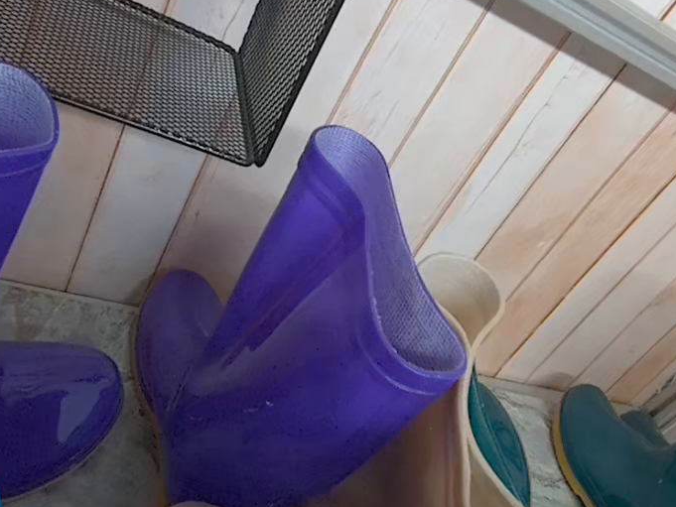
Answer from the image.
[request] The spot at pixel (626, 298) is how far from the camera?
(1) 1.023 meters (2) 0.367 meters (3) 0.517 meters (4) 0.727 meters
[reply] 4
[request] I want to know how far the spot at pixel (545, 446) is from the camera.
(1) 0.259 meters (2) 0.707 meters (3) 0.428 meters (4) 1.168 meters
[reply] 2
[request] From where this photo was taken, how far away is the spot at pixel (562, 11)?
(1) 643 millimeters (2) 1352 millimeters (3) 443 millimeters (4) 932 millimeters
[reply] 3
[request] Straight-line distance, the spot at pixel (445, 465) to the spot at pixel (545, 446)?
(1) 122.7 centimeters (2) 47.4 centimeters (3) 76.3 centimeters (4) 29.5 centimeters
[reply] 2
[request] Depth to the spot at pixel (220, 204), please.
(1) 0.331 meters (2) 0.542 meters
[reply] 2
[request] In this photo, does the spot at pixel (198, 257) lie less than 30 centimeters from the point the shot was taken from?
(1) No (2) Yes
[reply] 1
